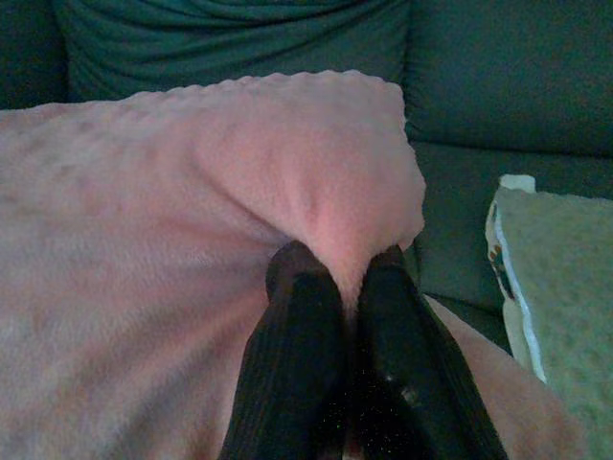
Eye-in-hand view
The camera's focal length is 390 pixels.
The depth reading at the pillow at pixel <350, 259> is 7.4 cm.
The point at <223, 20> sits 48.6 cm from the camera.
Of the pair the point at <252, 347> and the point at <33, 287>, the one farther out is the point at <33, 287>.
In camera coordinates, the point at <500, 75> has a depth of 51.9 cm.
